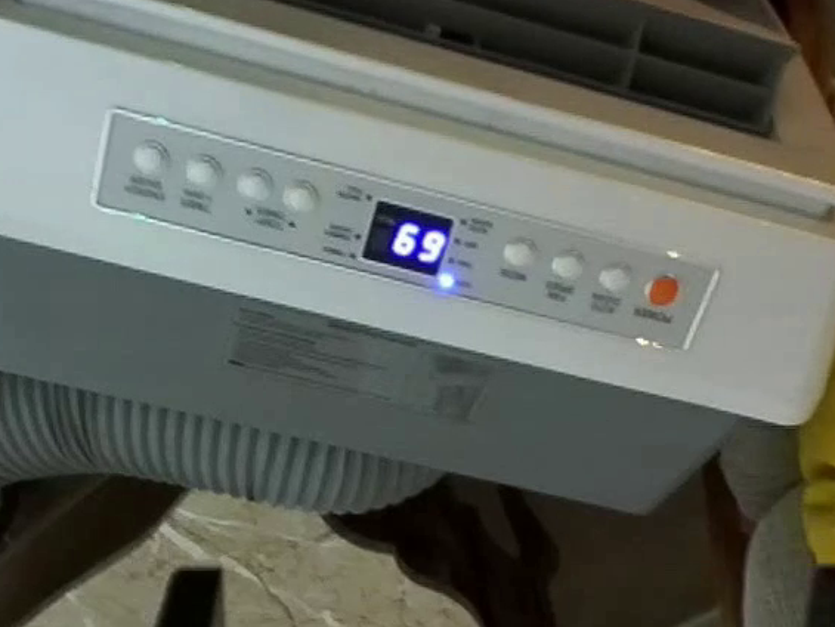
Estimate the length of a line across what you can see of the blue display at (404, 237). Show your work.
Actual span ≈ 3.9 cm
Edges: (370, 228), (445, 249)
Span in the image = √((445 − 370)² + (249 − 228)²) = 78 px
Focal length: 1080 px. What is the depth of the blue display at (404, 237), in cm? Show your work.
Distance = focal length × actual span / span in the image = 1080 × 3.9 / 78 = 54.0 cm
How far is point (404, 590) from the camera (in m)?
1.064
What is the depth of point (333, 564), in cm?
104.8
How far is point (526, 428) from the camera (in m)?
0.644
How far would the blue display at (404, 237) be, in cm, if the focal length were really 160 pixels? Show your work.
Distance = focal length × actual span / span in the image = 160 × 3.9 / 78 = 8.0 cm
